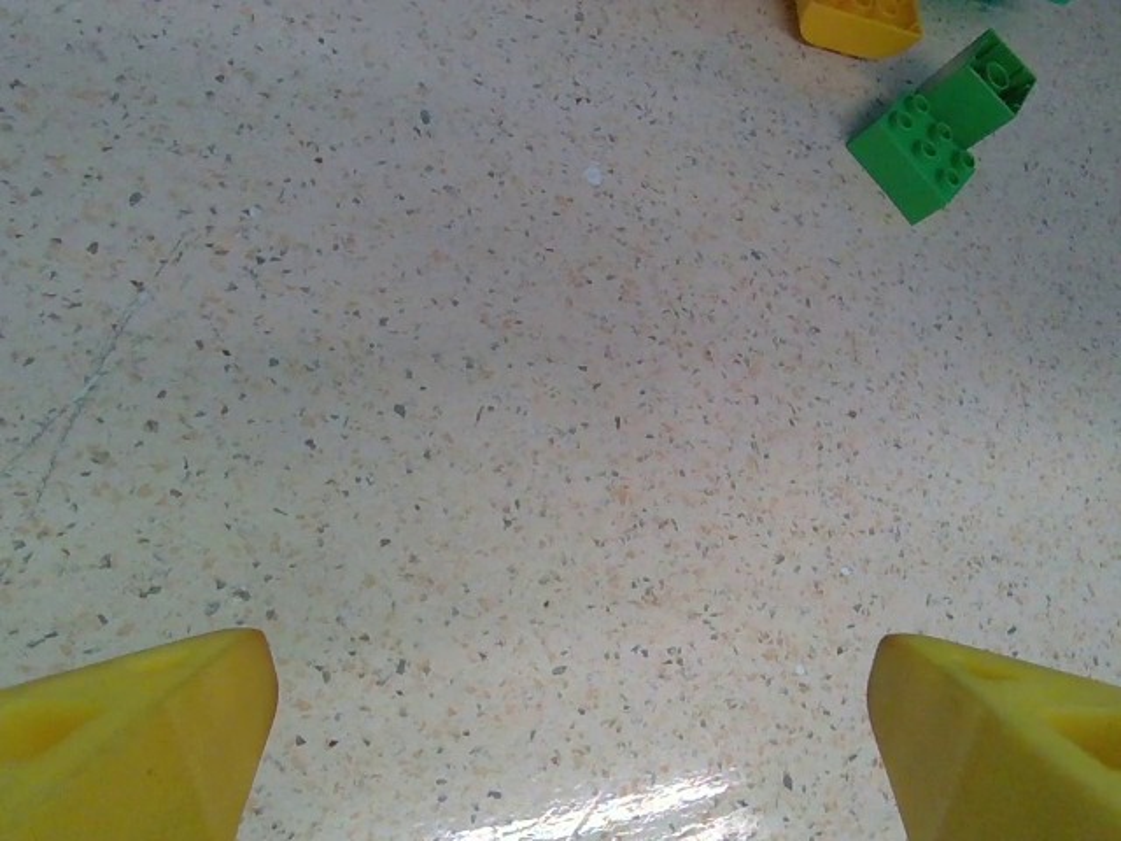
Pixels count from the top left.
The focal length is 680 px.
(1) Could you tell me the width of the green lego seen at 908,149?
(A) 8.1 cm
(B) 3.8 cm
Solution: (B)
